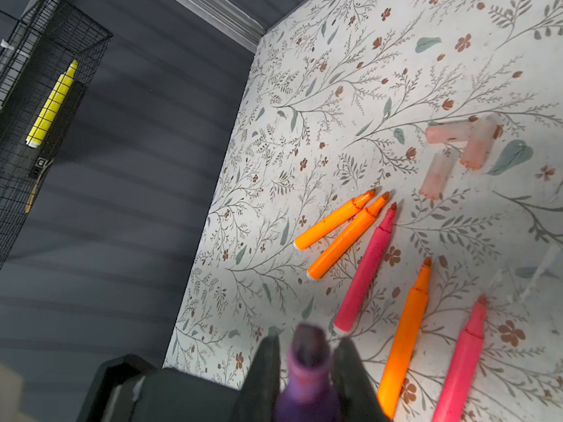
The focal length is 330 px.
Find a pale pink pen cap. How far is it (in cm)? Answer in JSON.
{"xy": [479, 147], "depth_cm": 25.8}
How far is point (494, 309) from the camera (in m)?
0.222
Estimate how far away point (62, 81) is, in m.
0.446
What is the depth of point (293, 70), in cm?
58.5
